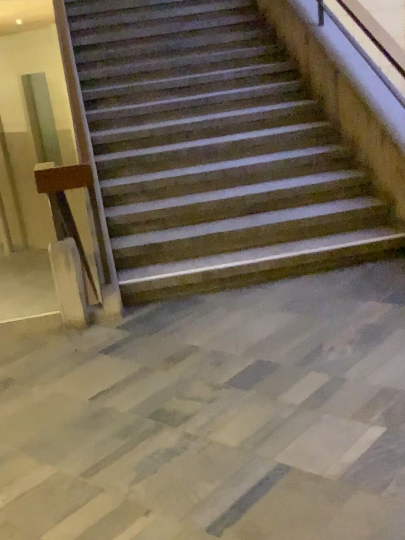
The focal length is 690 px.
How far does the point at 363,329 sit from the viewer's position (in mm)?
3576

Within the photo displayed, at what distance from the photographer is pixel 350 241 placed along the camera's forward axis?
4.63 meters

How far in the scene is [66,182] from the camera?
13.1ft

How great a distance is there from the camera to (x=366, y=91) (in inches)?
199

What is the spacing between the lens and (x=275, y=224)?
479 centimetres

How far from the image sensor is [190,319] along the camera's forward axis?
159 inches

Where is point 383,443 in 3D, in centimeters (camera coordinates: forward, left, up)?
(252, -67, -64)

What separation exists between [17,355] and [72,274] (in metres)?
0.61

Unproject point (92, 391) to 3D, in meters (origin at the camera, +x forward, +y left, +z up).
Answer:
(3.23, 0.52, -0.58)

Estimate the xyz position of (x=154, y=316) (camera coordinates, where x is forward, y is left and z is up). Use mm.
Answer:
(4152, 290, -282)

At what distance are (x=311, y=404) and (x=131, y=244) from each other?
7.14 ft

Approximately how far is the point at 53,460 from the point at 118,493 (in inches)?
15.4

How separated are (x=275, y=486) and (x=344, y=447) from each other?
0.34 meters

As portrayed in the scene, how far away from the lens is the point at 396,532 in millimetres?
2057

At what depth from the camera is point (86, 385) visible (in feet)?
10.9

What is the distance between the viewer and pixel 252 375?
10.5 feet
